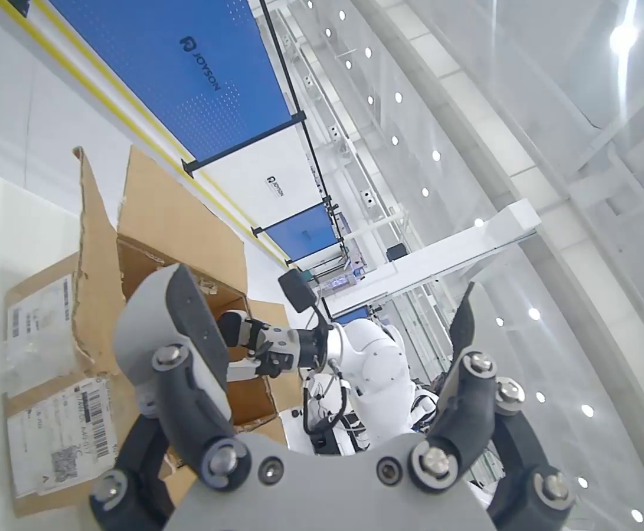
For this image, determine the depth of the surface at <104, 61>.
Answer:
Approximately 5.5 feet.
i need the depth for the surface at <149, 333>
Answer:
Approximately 0.3 feet.
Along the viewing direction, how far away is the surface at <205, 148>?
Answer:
Approximately 8.0 feet.
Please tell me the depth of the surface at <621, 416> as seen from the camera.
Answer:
Approximately 15.7 feet.
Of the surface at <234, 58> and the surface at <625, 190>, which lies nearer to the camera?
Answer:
The surface at <234, 58>.
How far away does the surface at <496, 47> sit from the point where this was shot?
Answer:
Approximately 17.4 feet.
